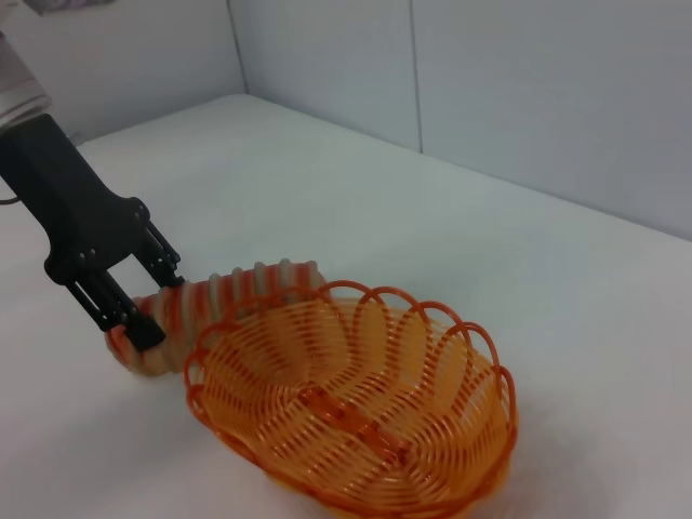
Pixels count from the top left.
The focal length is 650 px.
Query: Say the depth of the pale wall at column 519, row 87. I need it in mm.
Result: It's about 542 mm away.
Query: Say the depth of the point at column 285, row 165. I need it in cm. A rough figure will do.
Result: Maybe 71 cm.
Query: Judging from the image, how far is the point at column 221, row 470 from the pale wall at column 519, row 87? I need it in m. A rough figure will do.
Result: About 0.38 m.
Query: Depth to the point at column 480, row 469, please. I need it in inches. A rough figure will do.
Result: It's about 12 in away.
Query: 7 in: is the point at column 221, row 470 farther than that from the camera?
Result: Yep.
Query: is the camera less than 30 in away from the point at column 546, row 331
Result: Yep.
